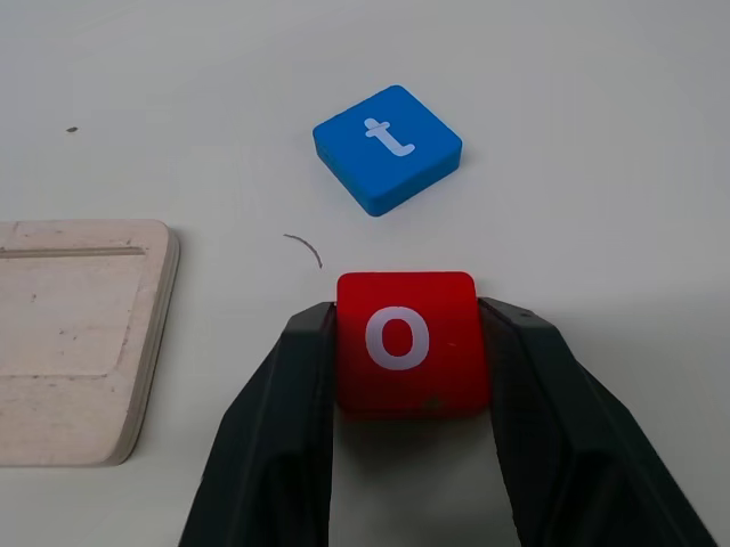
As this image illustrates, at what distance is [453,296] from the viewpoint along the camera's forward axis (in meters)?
0.097

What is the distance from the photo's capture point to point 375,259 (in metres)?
0.129

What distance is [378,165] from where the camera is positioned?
130 mm

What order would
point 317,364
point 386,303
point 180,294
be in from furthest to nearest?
point 180,294 → point 386,303 → point 317,364

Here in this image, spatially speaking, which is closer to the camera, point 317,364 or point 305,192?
point 317,364

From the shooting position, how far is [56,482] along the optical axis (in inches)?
4.20

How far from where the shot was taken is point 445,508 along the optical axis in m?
0.095

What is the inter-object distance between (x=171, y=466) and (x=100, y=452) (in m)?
0.016

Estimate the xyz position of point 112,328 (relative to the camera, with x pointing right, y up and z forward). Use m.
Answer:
(-0.065, -0.015, 0.118)

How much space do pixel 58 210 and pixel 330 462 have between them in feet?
0.403

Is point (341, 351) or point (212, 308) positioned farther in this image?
point (212, 308)

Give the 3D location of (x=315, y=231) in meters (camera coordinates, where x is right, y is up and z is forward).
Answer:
(-0.013, 0.012, 0.136)

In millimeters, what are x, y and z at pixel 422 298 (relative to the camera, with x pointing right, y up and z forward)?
(14, -5, 97)

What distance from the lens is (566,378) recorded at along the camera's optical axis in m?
0.067

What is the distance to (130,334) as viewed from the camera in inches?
4.49

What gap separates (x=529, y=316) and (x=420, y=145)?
0.067 m

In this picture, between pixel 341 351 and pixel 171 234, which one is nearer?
pixel 341 351

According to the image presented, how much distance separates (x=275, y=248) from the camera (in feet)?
0.438

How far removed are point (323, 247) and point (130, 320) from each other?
5.5 cm

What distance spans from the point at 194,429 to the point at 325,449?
0.050 m

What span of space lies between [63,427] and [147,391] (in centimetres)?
2.0

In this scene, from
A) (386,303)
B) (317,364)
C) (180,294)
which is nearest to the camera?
(317,364)

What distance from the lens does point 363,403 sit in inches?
3.47
